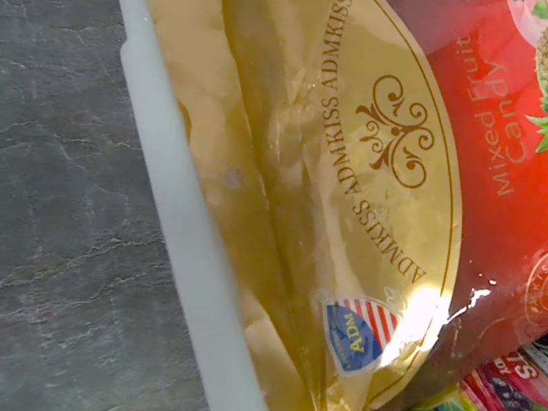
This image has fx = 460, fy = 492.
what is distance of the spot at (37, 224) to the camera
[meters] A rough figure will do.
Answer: 0.27 m
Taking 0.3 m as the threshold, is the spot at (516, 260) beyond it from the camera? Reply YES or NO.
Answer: NO
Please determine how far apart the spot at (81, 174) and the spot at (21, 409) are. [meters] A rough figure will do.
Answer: 0.11 m
